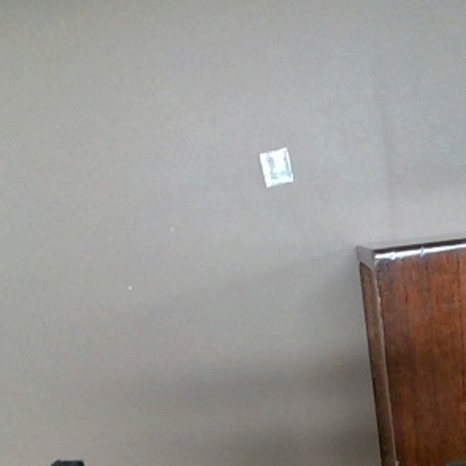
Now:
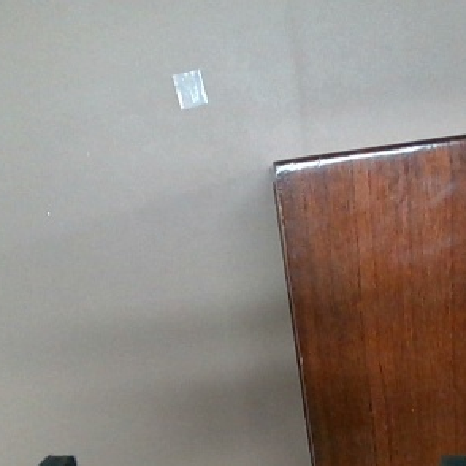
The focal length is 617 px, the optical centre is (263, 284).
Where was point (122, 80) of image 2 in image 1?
[209, 157]
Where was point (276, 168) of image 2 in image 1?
[374, 256]
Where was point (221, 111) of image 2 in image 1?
[307, 189]
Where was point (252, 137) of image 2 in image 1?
[338, 215]
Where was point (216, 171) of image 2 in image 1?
[300, 249]
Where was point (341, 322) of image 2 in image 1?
[443, 424]
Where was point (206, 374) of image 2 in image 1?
[283, 460]
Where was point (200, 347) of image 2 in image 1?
[277, 431]
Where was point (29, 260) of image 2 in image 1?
[108, 334]
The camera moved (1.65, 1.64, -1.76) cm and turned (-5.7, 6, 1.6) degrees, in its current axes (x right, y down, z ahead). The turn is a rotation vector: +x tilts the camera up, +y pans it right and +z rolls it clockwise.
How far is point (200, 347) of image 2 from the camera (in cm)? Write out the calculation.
Match in image 1: (277, 431)
Lens distortion: small
Without the rotation = (277, 431) rotated by (5.7, -6, -1.6) degrees = (216, 368)
Shift in y = 368 - 347 = 21 px
Pixels from centre = 368 - 284 = 84 px
Depth = (focal length * move down - pixels from centre * move ahead) / shift = (617 * 1.64 - 84 * (-1.76)) / 21 = (1011.88 - (-147.84)) / 21 = 1159.72 / 21 = 55.2 cm
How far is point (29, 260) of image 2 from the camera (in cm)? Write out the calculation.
Match in image 1: (108, 334)
Lens distortion: small
Without the rotation = (108, 334) rotated by (5.7, -6, -1.6) degrees = (38, 278)
Shift in y = 278 - 260 = 18 px
Pixels from centre = 278 - 284 = -6 px
Depth = (focal length * move down - pixels from centre * move ahead) / shift = (617 * 1.64 - (-6) * (-1.76)) / 18 = (1011.88 - 10.56) / 18 = 1001.32 / 18 = 55.6 cm
